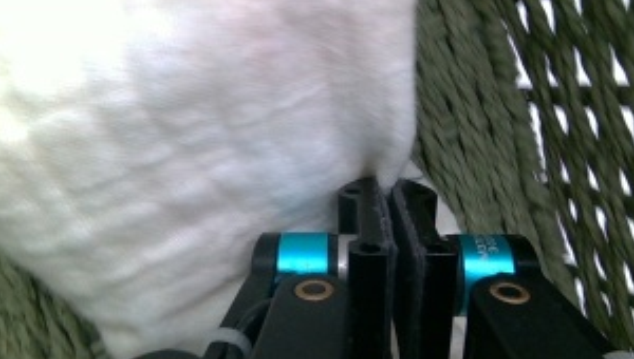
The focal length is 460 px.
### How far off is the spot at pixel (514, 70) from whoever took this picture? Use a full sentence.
The spot at pixel (514, 70) lies at roughly 12.0cm from the camera.

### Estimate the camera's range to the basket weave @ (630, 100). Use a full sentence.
The distance between the lens and the basket weave @ (630, 100) is 8.9cm.

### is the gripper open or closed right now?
It's closed or nearly so, with the two fingers right next to each other.

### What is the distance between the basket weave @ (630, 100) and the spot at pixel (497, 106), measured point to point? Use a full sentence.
The basket weave @ (630, 100) and the spot at pixel (497, 106) are 3.6cm apart.

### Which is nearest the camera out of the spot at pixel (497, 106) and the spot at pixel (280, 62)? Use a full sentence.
Comparing the spot at pixel (497, 106) and the spot at pixel (280, 62), the smaller distance from the camera belongs to the spot at pixel (280, 62).

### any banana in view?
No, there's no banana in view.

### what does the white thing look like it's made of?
soft woven fabric

